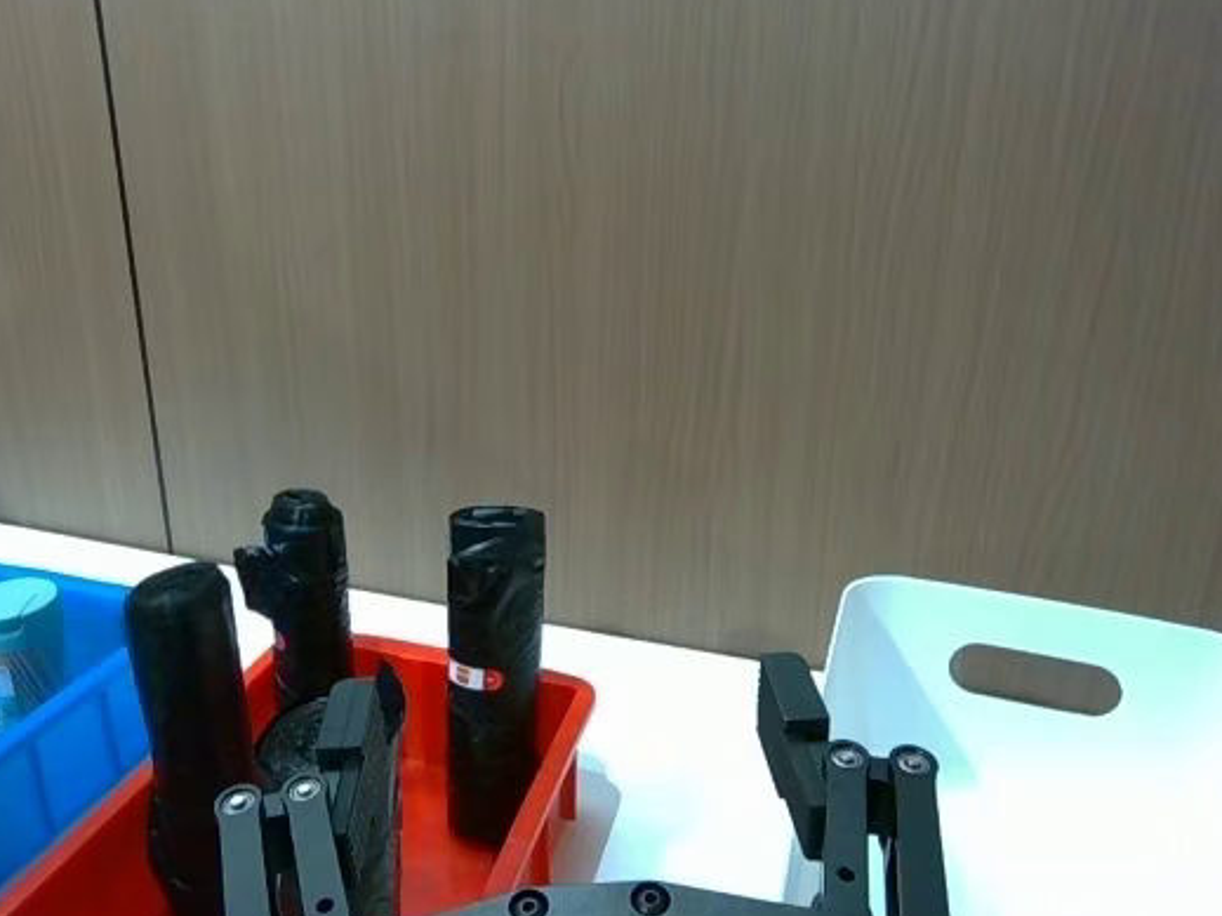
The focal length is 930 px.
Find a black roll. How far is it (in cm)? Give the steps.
Location: (497, 545)
Edges: (496, 507), (496, 844)
Size in the image = 844 - 507 = 337 px
True size ≈ 16.5 cm
Depth = focal length × true size / size in the image = 930 × 16.5 / 337 = 45.5 cm
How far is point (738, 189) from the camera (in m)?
0.536
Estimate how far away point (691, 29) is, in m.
0.518
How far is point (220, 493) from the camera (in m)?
0.717
